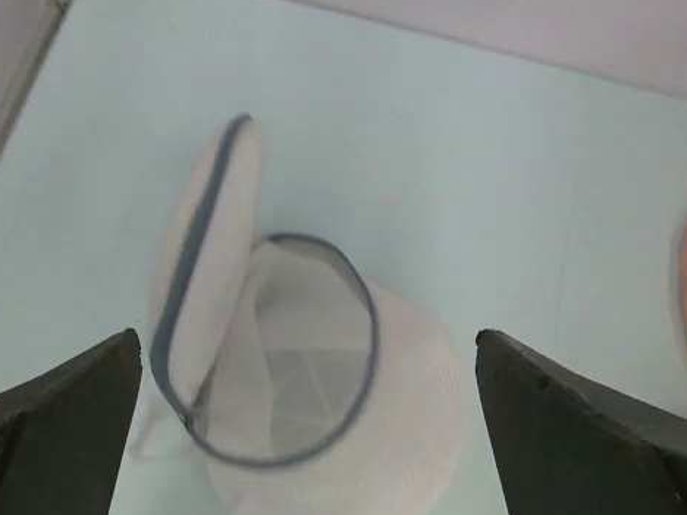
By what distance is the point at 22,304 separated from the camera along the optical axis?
0.39m

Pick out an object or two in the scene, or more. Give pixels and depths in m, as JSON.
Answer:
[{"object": "laundry bag", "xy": [332, 430], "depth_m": 0.377}]

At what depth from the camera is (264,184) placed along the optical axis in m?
0.43

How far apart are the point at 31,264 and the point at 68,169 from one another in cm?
7.6

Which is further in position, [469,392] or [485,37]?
[485,37]

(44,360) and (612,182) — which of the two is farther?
(612,182)

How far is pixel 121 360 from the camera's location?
131 mm

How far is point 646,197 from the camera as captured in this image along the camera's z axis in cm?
44.6

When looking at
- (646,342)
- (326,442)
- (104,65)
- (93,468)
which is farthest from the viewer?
(104,65)

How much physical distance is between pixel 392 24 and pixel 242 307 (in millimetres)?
265

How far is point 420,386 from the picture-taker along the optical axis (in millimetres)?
391

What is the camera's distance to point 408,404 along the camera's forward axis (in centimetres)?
38.7

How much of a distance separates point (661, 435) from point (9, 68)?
54.0 cm

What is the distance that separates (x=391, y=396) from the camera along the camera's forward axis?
0.39m

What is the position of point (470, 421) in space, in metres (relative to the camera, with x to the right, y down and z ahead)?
(0.085, 0.111, 0.386)

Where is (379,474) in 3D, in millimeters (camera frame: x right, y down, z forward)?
(23, 143, 371)

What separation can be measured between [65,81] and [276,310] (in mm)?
247

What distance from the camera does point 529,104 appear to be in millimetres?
463
